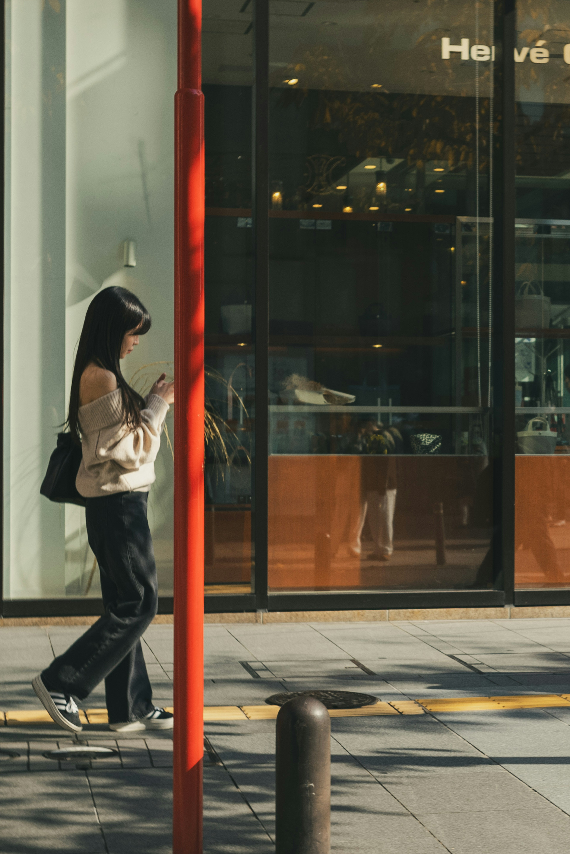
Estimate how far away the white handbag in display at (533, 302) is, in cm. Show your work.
Edge pixels: (533, 281), (533, 328)
Actual span ≈ 38.2 cm
Apparent span = 328 − 281 = 47 px
Focal length ≈ 2040 px
Depth = focal length × actual span ÷ apparent span = 2040 × 38.2 ÷ 47 = 1658.0 cm
